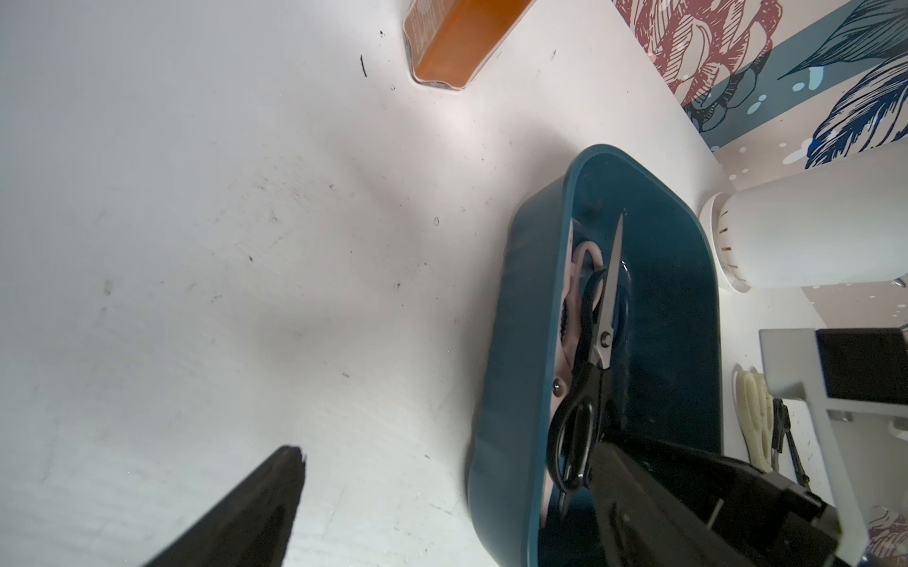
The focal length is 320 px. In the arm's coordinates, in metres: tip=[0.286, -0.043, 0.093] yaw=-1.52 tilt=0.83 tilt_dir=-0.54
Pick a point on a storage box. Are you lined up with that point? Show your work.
Storage box: pixel (520, 344)
Where the gripper would land if lowered straight down: (366, 409)
Gap right in the picture: about 0.068 m
Gap up in the picture: about 0.030 m
Picture right, in the arm's axes = (cos(yaw), sin(yaw)) = (cos(-1.52), sin(-1.52)) = (0.051, -0.999)
Picture up, in the arm's axes = (-sin(yaw), cos(yaw)) = (0.999, 0.051)
Move = gap right * picture right + gap up * picture up = 0.068 * (0.051, -0.999) + 0.030 * (0.999, 0.051) = (0.033, -0.066) m
Goal = tip + move = (0.286, -0.043) + (0.033, -0.066) = (0.319, -0.109) m
Distance to move = sqrt(0.033^2 + (-0.066)^2) = 0.074 m
Lined up (within 0.02 m)? 0.074 >= 0.02, so no
